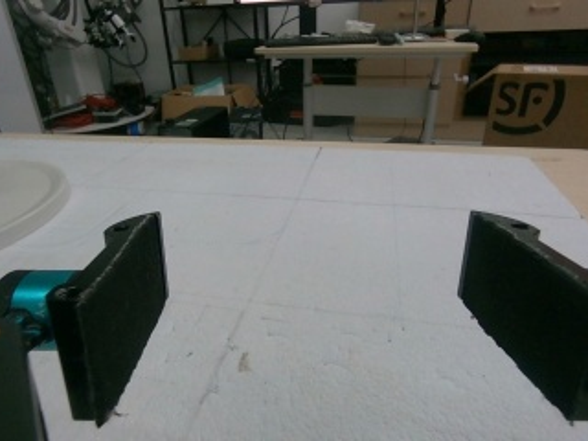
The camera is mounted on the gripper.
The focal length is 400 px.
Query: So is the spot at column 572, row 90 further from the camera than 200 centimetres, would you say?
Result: no
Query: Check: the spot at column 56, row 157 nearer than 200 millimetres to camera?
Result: no
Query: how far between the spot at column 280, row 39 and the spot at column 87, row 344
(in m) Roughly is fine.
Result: I get 1.78 metres.
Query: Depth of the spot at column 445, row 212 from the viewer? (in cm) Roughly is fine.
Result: 30 centimetres.
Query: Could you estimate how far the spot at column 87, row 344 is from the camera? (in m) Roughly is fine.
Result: Depth: 0.06 metres.
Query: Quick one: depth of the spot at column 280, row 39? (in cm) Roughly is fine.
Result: Estimated at 166 centimetres.
